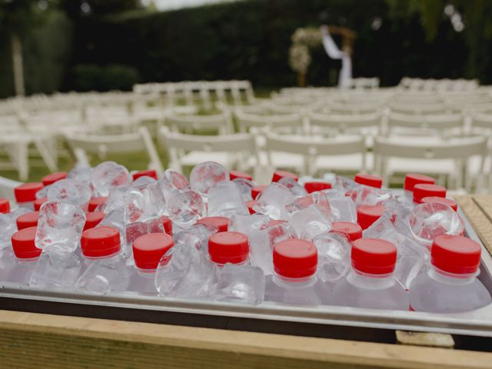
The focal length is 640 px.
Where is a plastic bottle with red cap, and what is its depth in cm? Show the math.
Position in the image: (371, 277)
Edges: (371, 307), (372, 238)
Apparent size = sqrt((372 - 371)^2 + (307 - 238)^2) = 69 px
Actual size ≈ 5.2 cm
Depth = focal length * actual size / apparent size = 640 * 5.2 / 69 = 48.2 cm
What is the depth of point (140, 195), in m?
0.570
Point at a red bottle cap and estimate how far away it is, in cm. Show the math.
Position in the image: (455, 254)
Edges: (430, 249), (479, 260)
Apparent size = sqrt((479 - 430)^2 + (260 - 249)^2) = 50 px
Actual size ≈ 3.6 cm
Depth = focal length * actual size / apparent size = 640 * 3.6 / 50 = 46.1 cm
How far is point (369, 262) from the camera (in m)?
0.461
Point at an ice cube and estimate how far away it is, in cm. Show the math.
Position in the image: (184, 274)
Edges: (157, 269), (216, 278)
Apparent size = sqrt((216 - 157)^2 + (278 - 269)^2) = 60 px
Actual size ≈ 4.6 cm
Depth = focal length * actual size / apparent size = 640 * 4.6 / 60 = 49.1 cm
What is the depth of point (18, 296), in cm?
49.6
